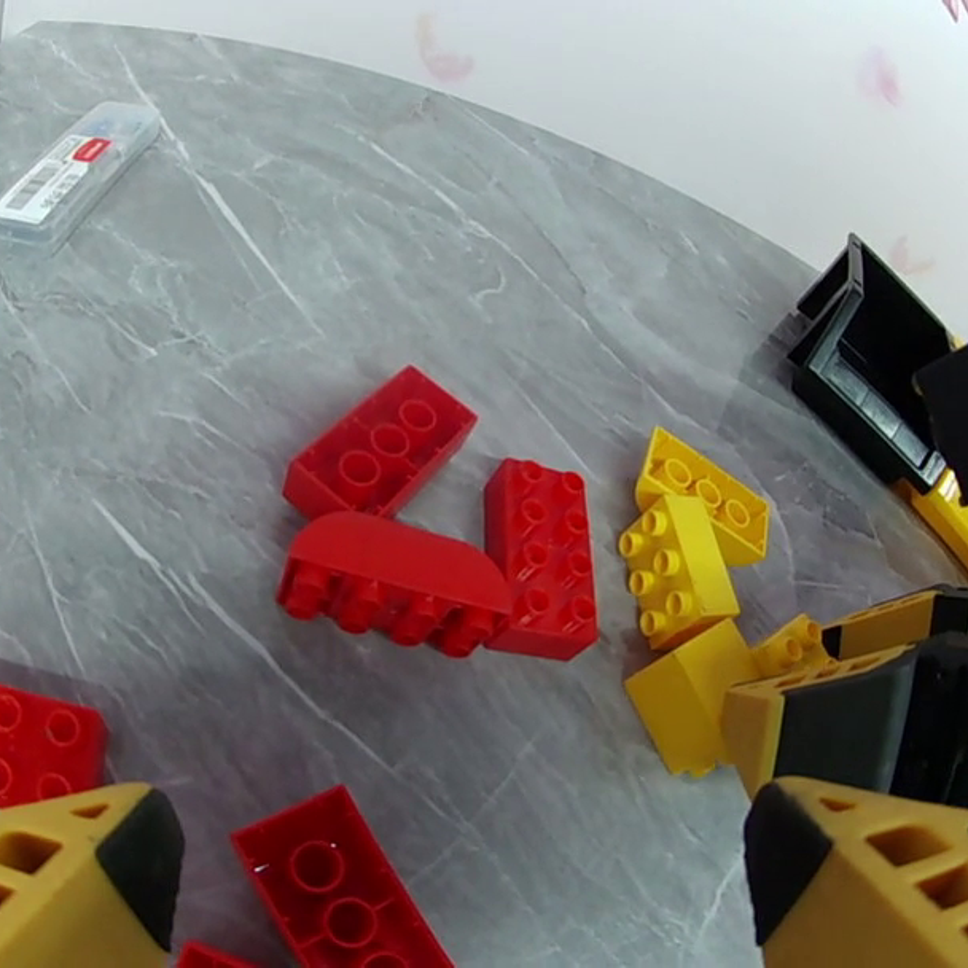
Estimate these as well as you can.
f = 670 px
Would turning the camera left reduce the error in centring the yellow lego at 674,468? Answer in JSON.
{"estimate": "no"}
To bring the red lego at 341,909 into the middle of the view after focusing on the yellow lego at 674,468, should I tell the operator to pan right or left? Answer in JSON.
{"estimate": "left"}
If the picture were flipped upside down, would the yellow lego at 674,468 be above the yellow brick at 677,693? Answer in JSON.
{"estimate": "no"}
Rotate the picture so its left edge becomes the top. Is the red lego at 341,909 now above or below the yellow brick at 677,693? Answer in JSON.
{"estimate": "above"}
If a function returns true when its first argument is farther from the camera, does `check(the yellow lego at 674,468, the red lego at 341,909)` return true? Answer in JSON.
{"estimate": "yes"}
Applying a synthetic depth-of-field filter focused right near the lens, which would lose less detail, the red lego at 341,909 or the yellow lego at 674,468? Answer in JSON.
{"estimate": "the red lego"}
